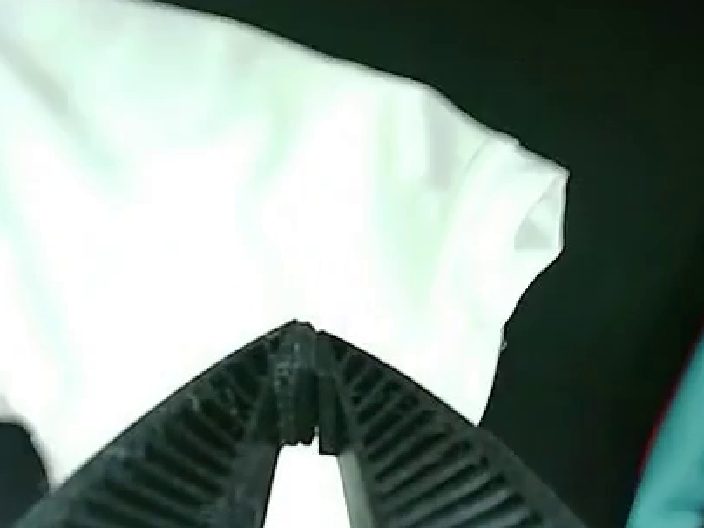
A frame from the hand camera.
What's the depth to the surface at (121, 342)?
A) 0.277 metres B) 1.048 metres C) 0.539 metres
A) 0.277 metres
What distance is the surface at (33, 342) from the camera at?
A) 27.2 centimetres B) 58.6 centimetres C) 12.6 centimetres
A) 27.2 centimetres
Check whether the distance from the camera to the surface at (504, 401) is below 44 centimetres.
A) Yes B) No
A) Yes
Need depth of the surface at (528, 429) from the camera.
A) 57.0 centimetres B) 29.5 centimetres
B) 29.5 centimetres
